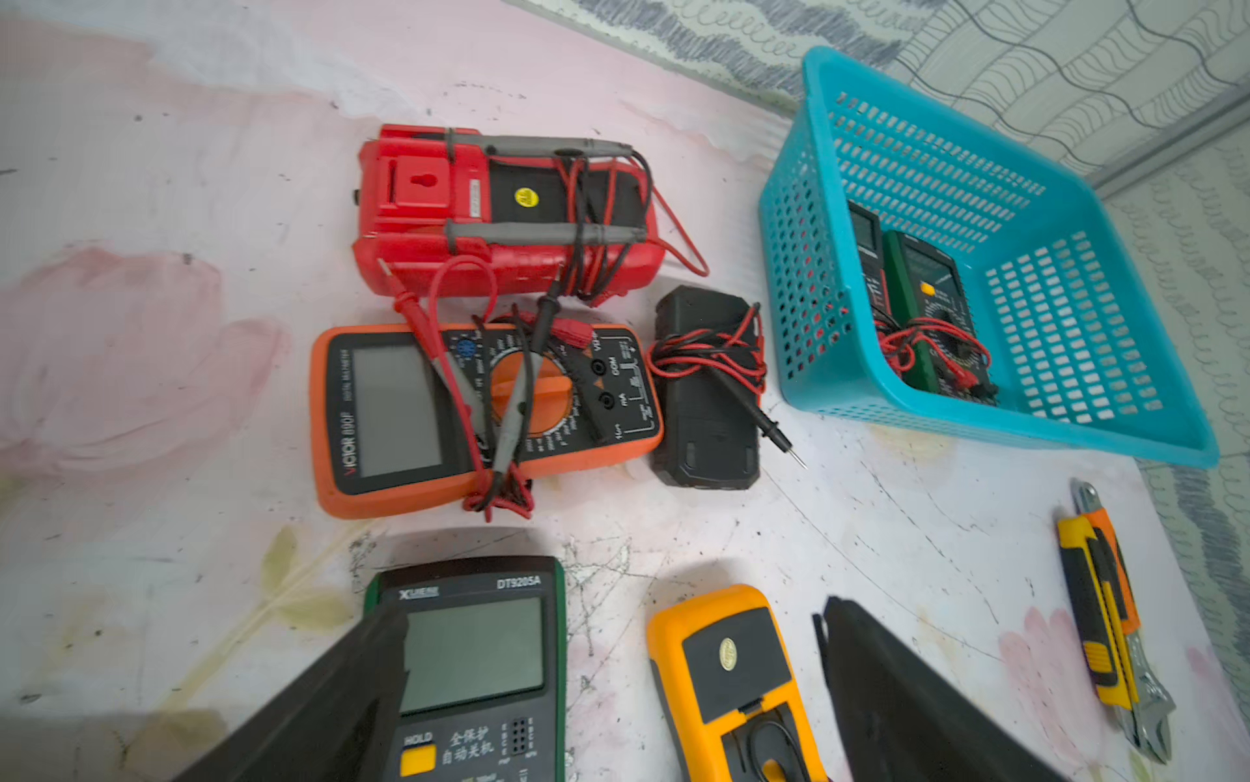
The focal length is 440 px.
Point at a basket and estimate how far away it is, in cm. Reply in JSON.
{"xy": [1087, 370], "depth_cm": 40.2}
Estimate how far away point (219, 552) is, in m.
0.193
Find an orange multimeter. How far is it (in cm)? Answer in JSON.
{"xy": [722, 672], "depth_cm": 21.7}
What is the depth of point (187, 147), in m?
0.245
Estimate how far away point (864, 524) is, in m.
0.324
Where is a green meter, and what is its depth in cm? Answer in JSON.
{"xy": [479, 726], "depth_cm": 18.3}
